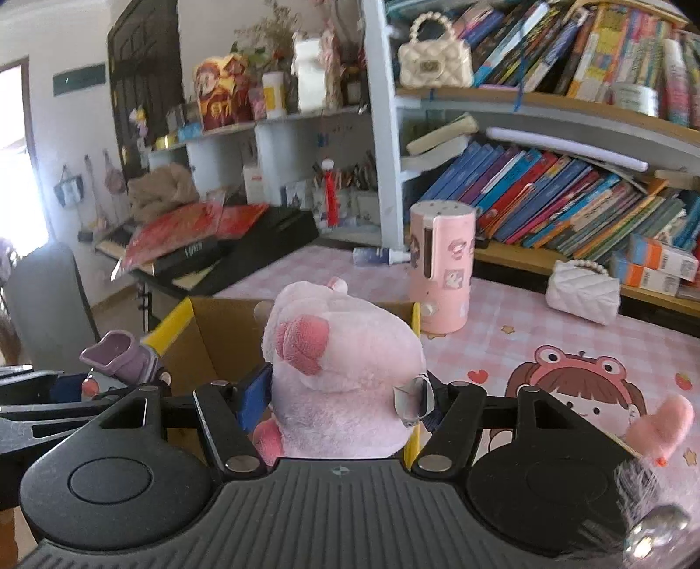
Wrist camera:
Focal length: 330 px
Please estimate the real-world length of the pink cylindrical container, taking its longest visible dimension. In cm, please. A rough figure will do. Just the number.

18

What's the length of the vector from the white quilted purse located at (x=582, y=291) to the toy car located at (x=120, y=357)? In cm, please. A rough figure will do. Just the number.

52

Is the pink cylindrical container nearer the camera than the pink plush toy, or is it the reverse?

pink plush toy

